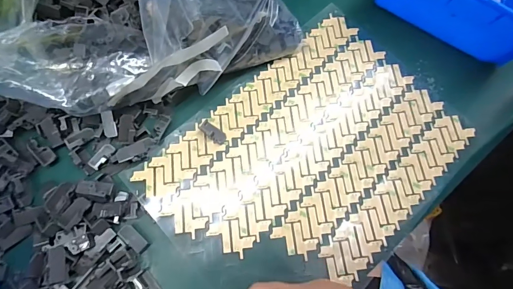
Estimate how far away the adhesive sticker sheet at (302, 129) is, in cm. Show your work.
Opposite edges: (384, 51), (184, 251)
True size ≈ 22.9 cm
Size in the image = √((384 - 184)² + (251 - 51)²) = 283 px
Focal length ≈ 350 px
Depth = focal length · true size / size in the image = 350 · 22.9 / 283 = 28.3 cm
